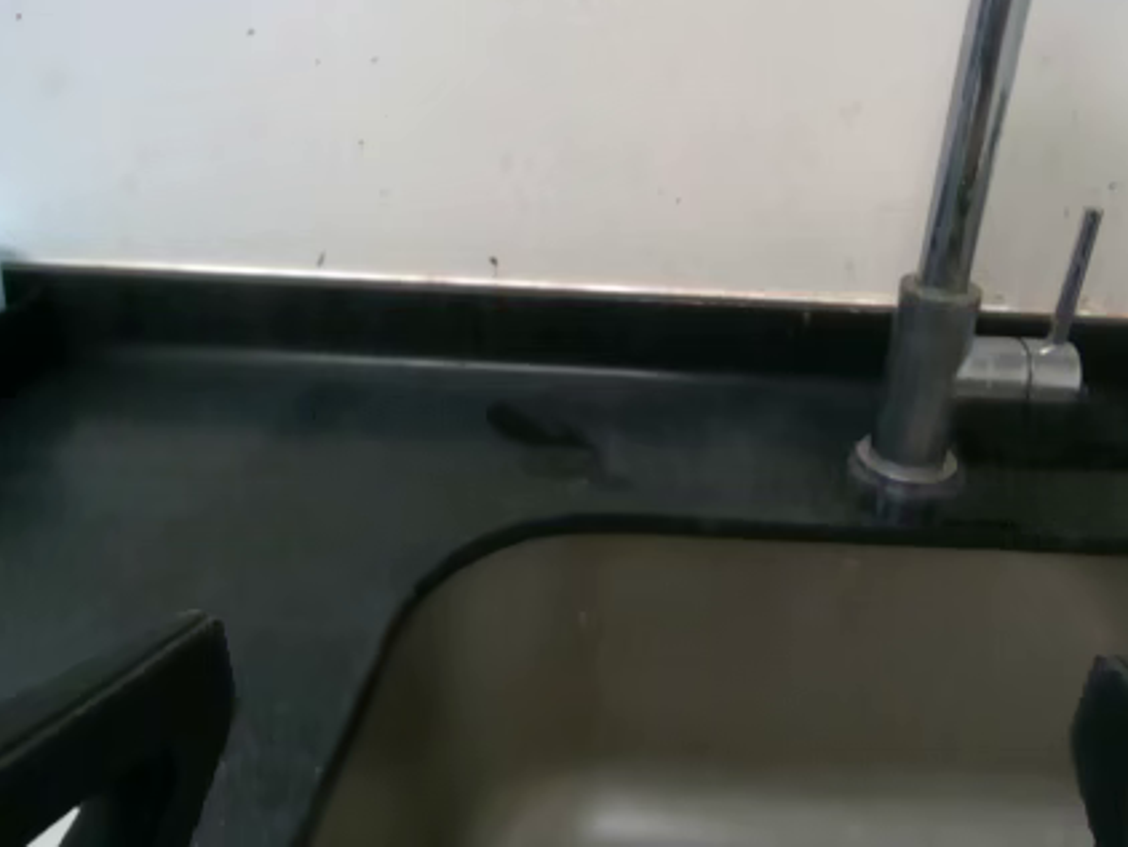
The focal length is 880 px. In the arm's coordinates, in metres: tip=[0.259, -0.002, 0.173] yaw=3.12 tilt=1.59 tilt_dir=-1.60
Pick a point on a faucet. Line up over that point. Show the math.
Faucet: pixel (952, 364)
Spot straight below the gripper: below the picture
Gap right in the picture ≈ 0.134 m
Gap up in the picture ≈ 0.291 m
Picture right, in the arm's axes = (cos(yaw), sin(yaw)) = (cos(3.12), sin(3.12)) = (-1.000, 0.022)
Picture up, in the arm's axes = (-sin(yaw), cos(yaw)) = (-0.022, -1.000)
Move = gap right * picture right + gap up * picture up = 0.134 * (-1.000, 0.022) + 0.291 * (-0.022, -1.000) = (-0.140, -0.288) m
New position = tip + move = (0.259, -0.002) + (-0.140, -0.288) = (0.119, -0.290) m
Length of the move = sqrt((-0.140)^2 + (-0.288)^2) = 0.320 m
Lined up to begin with (within 0.02 m)? 0.320 >= 0.02, so no
